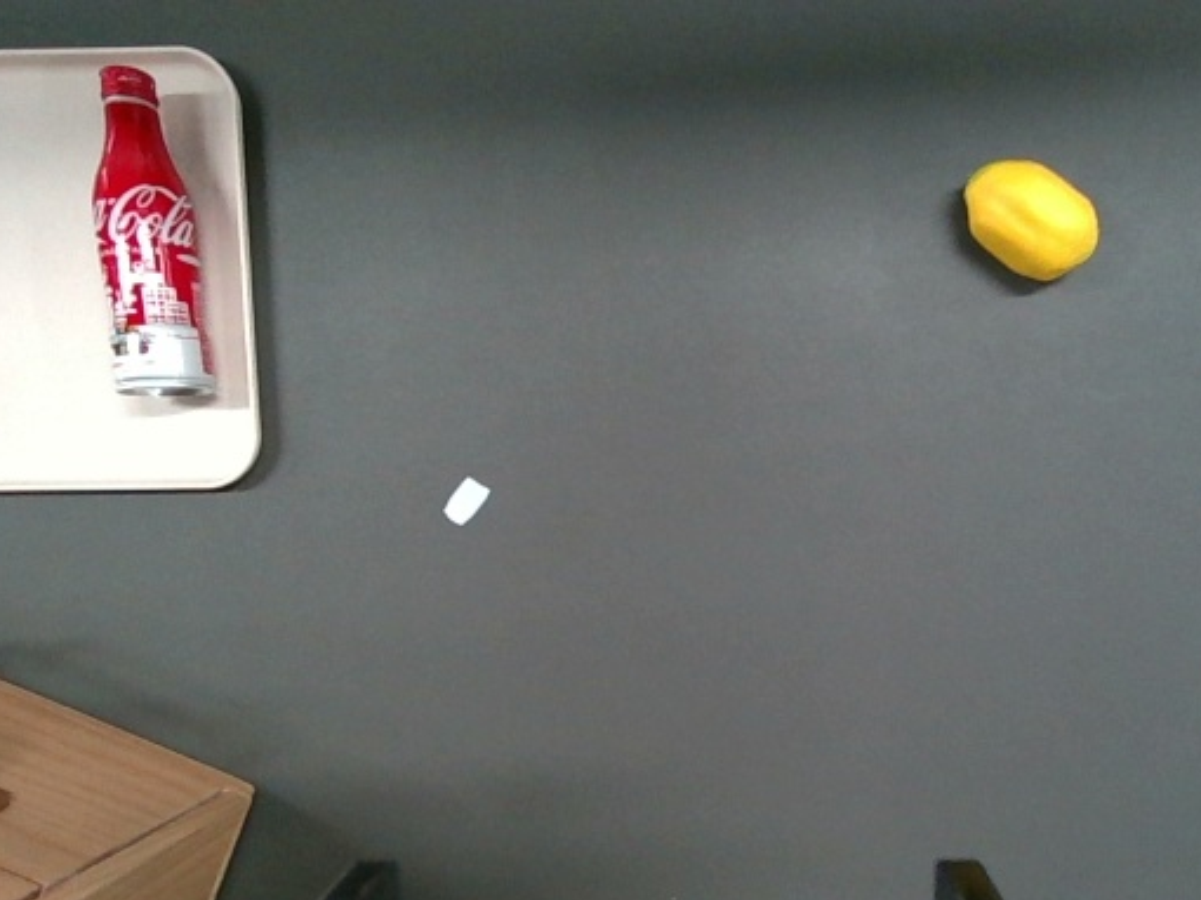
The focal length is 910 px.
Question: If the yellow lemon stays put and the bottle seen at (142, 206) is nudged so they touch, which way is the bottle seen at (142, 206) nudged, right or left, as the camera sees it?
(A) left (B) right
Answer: (B)

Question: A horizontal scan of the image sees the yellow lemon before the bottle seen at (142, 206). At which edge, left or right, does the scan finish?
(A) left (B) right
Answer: (A)

